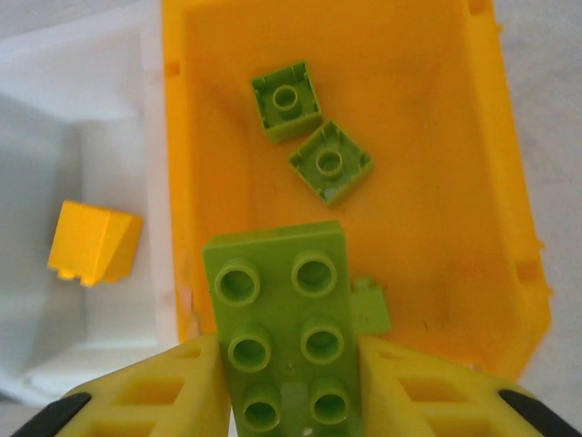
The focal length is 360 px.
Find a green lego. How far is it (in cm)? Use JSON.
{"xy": [279, 281], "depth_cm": 7.8}
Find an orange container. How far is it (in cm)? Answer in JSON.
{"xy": [406, 72], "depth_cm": 18.1}
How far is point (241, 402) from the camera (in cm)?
8.3
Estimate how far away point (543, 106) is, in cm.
18.0
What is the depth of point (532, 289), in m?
0.107
